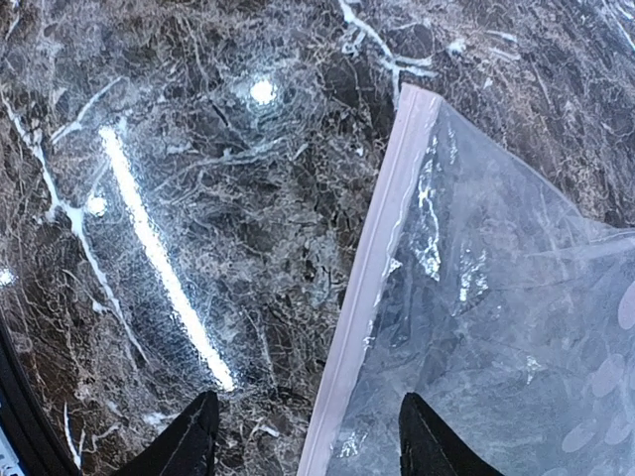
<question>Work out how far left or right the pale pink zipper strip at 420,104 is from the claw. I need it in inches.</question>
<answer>Roughly 1.7 inches to the right.</answer>
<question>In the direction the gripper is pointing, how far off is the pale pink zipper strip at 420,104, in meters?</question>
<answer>Roughly 0.074 meters ahead of the tips.</answer>
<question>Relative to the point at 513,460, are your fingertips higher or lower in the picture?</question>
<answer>The fingertips are higher in the picture.</answer>
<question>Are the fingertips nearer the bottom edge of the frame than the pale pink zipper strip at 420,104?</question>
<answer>Yes.</answer>
